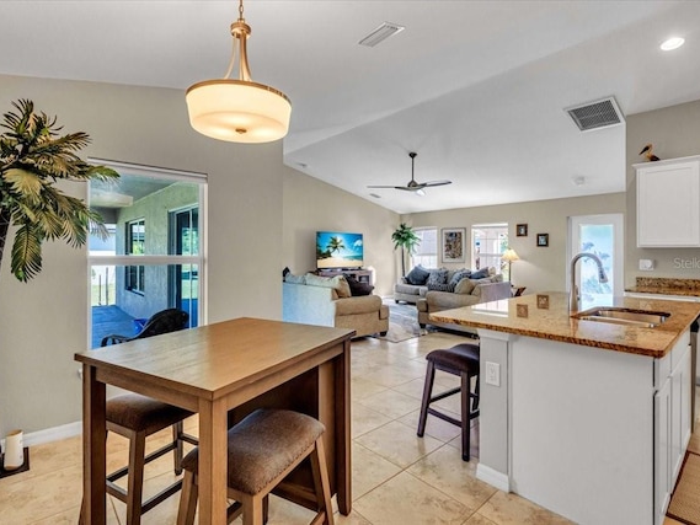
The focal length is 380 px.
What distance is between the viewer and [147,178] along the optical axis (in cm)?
310

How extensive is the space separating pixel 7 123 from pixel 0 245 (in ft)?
2.28

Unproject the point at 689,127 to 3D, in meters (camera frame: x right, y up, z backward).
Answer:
(3.40, 1.36, -3.90)

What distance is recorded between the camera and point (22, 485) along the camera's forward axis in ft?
6.87

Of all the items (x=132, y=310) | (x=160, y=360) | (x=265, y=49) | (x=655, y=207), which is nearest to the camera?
(x=160, y=360)

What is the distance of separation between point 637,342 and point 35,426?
11.6 feet

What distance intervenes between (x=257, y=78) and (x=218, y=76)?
0.29 metres

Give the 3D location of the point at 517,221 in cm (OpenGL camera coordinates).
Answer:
(376, 91, -867)

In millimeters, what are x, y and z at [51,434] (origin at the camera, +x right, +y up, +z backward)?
(-2060, -1186, -2579)

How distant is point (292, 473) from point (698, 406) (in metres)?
3.15

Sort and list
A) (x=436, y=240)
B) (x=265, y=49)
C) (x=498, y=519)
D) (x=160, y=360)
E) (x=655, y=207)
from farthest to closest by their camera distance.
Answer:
(x=436, y=240) > (x=655, y=207) > (x=265, y=49) > (x=498, y=519) > (x=160, y=360)

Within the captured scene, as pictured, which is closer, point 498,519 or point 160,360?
point 160,360

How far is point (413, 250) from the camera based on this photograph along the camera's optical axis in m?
10.7

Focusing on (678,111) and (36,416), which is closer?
(36,416)

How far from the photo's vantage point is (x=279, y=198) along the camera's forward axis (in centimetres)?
390

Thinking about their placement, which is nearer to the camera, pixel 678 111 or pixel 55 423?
pixel 55 423

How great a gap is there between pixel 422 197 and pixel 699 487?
299 inches

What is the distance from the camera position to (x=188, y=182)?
332cm

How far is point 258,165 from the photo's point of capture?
372 cm

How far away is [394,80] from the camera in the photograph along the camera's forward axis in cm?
341

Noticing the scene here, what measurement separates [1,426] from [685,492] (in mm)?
4081

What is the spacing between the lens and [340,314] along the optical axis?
527 centimetres

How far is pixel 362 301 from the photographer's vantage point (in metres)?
5.43
